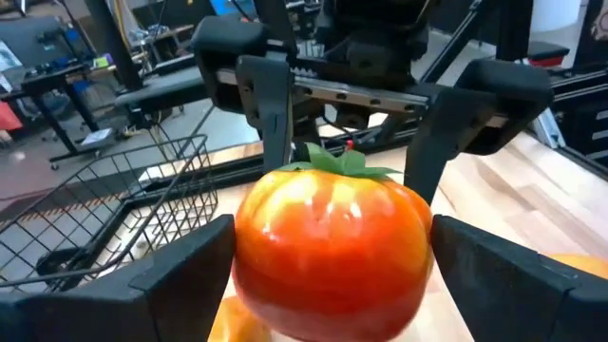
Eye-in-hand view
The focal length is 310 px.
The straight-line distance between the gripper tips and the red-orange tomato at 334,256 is 2.5 centimetres.
